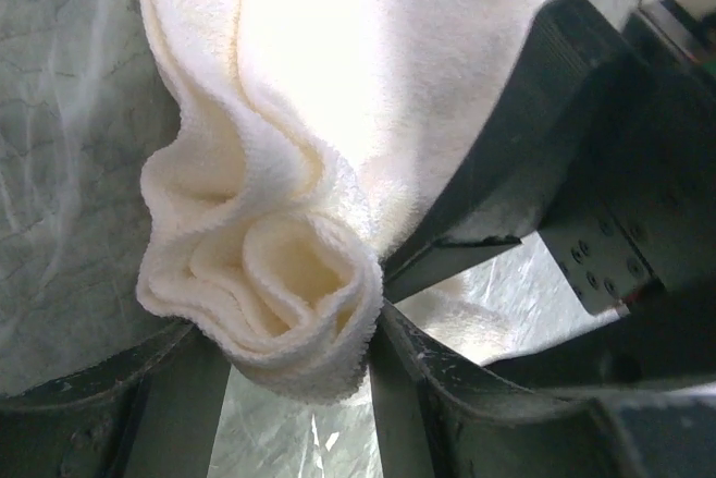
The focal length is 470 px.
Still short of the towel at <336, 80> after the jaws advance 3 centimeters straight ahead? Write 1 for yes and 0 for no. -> 1
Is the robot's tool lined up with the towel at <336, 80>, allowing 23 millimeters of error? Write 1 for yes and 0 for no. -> 0
